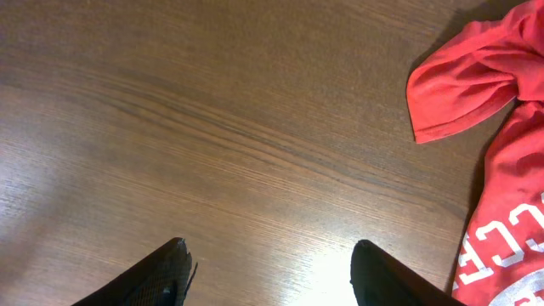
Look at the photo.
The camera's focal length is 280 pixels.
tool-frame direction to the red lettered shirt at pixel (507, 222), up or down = down
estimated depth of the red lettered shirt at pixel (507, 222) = 29.9 centimeters
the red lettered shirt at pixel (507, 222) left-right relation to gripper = right
